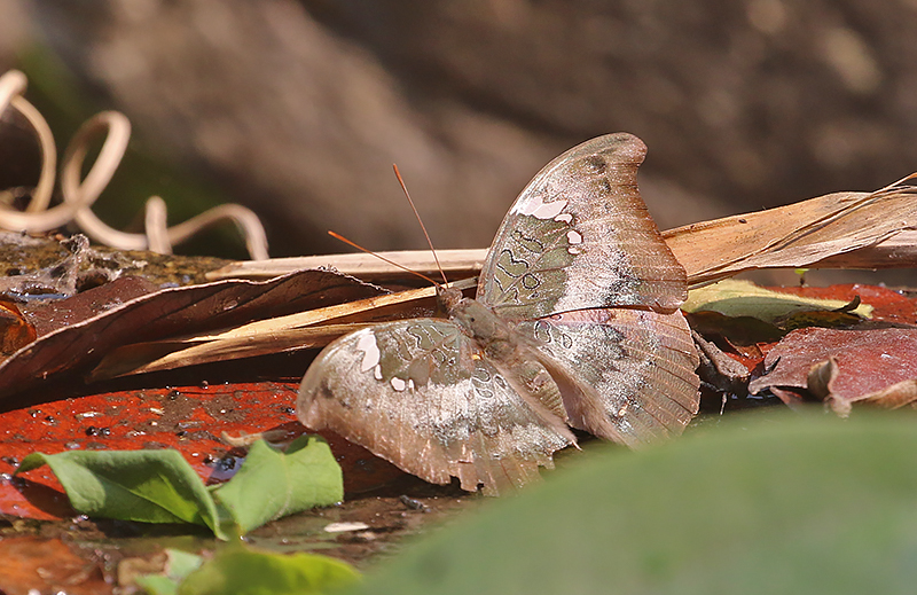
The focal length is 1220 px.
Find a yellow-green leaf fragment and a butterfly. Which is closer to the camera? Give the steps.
Yellow-green leaf fragment: pixel (759, 302), depth ~ 21.8 cm
Butterfly: pixel (527, 339), depth ~ 19.2 cm
Compare the depths: 19.2 < 21.8
Answer: butterfly
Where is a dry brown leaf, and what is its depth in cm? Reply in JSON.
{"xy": [266, 336], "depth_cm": 18.8}
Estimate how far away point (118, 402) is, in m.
0.180
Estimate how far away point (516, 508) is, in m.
0.110
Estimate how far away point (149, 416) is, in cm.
17.8
